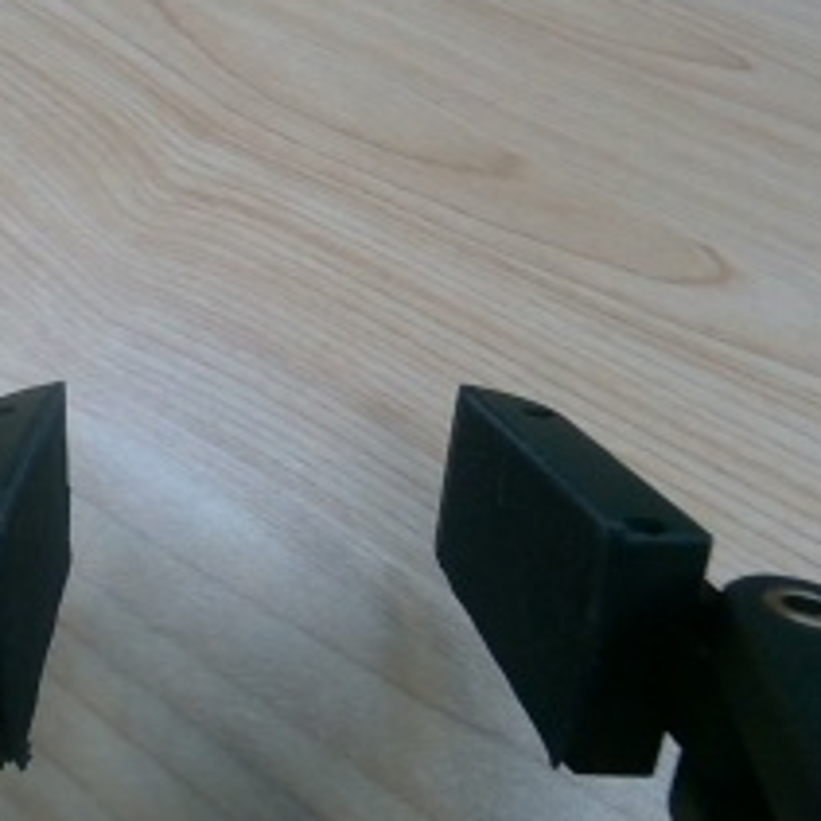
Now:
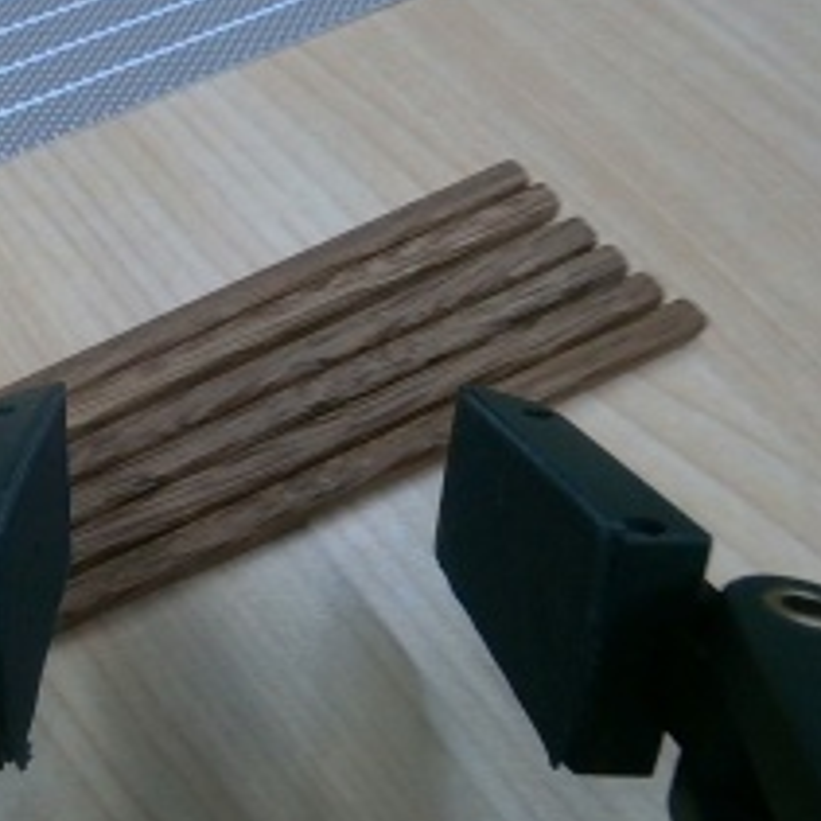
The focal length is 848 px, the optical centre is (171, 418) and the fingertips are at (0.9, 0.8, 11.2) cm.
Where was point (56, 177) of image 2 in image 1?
out of view
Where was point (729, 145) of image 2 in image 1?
[13, 87]
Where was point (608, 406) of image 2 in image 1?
out of view
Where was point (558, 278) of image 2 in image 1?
out of view
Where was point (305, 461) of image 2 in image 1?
out of view
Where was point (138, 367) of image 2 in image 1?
out of view
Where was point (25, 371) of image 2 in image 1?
out of view
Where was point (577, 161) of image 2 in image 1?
out of view
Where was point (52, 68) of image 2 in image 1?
out of view
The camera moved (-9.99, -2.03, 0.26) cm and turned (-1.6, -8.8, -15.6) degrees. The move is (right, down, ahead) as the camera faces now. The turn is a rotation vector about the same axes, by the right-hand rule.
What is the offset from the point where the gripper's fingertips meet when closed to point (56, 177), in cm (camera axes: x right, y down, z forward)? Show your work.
In image 1: out of view, so can't triangulate
Depth by eye ≈ 16.6 cm
Right of the camera = (x - centre x) × depth / focal length = (56 - 171) × 16.6 / 848 = -2.3 cm
Down from the camera = (y - centre y) × depth / focal length = (177 - 418) × 16.6 / 848 = -4.7 cm
Offset = (right, down, depth) - fingertips = (-2.3, -4.7, 16.6) - (0.9, 0.8, 11.2) = (-3.2, -5.5, 5.4) cm
Would closing now pinch that exact spot? no
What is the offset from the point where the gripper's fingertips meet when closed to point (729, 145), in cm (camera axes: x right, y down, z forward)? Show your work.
In image 1: (13, 87)
Lens distortion: small
With the camera's turn undone = (13, 87) rotated by (1.6, 8.8, 15.6) degrees = (240, 50)
Disparity in x = 240 - 729 = -489 px
Pixels from centre = 240 - 171 = 69 px
Depth = (focal length × move right - pixels from centre × move ahead) / disparity = (848 × (-9.99) - 69 × 0.26) / (-489) = (-8471.52 - 17.94) / (-489) = -8489.46 / (-489) = 17.4 cm
Right of the camera ≈ 11.6 cm
Down from the camera ≈ -5.7 cm
Offset = (right, down, depth) - fingertips = (11.6, -5.7, 17.4) - (0.9, 0.8, 11.2) = (10.7, -6.5, 6.2) cm
Would closing now pinch that exact spot? no
